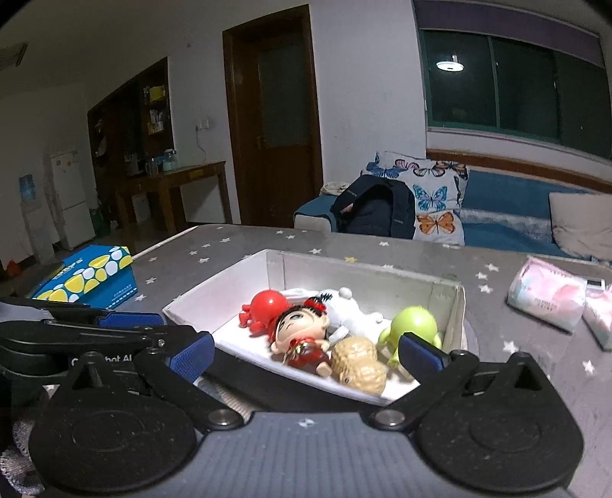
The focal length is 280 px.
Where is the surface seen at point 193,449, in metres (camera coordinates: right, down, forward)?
(-0.022, 0.036, 0.044)

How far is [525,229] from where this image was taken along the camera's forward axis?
1.43 metres

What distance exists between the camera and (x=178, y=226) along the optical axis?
9.926ft

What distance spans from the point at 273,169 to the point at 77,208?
3.15 meters

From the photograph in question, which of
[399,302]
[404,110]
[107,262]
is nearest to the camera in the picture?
[399,302]

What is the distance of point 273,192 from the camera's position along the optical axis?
263.4 centimetres

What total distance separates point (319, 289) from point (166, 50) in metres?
3.35

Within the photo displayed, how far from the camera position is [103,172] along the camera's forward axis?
3.42 meters

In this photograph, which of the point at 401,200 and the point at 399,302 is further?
the point at 401,200

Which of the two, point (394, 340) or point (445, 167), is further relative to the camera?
point (445, 167)

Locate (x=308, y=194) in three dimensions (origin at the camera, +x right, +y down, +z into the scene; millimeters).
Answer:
(14, -631, 2473)

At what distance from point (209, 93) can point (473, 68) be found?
2476 millimetres

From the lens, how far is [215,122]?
2.34 metres

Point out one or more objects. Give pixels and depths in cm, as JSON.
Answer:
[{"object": "container", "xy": [457, 307], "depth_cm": 26.8}]

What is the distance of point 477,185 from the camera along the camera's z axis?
1.54m

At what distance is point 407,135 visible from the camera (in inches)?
69.55

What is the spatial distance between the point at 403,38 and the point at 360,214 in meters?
1.42

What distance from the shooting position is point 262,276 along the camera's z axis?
1.392 ft
